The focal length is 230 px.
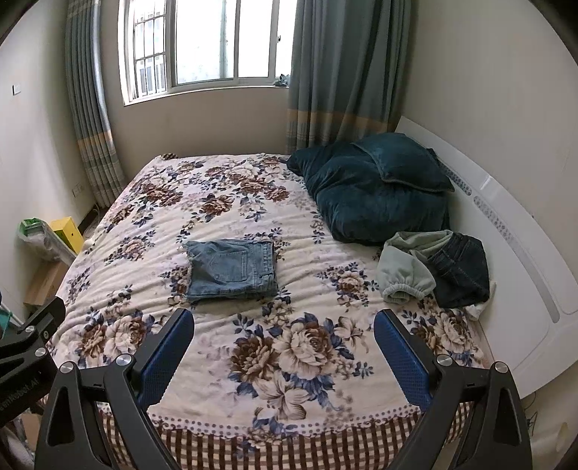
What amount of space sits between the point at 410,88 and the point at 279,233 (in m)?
1.510

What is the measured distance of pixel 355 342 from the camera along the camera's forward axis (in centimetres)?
65.6

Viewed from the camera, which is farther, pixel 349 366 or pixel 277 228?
pixel 277 228

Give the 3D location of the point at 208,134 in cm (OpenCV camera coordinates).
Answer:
(-64.4, -82.0, 166.0)

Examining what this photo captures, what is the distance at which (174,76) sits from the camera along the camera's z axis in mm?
1403

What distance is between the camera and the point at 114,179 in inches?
66.16

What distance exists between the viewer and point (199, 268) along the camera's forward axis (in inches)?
29.02

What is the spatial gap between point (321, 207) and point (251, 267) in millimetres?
480

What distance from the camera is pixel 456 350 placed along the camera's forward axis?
2.001ft

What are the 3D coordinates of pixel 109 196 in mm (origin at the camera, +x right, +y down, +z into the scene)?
(-1778, -404, 1761)

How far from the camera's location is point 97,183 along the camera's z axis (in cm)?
164.2

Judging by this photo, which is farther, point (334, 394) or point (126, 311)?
point (126, 311)

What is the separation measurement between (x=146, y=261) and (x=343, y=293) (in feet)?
2.579

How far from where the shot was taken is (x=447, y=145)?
1029 mm

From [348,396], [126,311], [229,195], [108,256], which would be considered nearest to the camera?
[348,396]

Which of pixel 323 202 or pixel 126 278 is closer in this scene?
pixel 126 278

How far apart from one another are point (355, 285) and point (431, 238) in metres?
0.417

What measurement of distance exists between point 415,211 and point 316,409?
84.7 cm

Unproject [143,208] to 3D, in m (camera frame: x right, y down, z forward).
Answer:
(-0.790, -0.155, 1.080)

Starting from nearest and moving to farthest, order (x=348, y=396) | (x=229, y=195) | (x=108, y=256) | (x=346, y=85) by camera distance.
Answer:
(x=348, y=396) → (x=108, y=256) → (x=229, y=195) → (x=346, y=85)

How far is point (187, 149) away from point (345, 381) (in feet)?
6.342

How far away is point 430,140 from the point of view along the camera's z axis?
3.851ft

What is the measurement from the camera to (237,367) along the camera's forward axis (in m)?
0.570
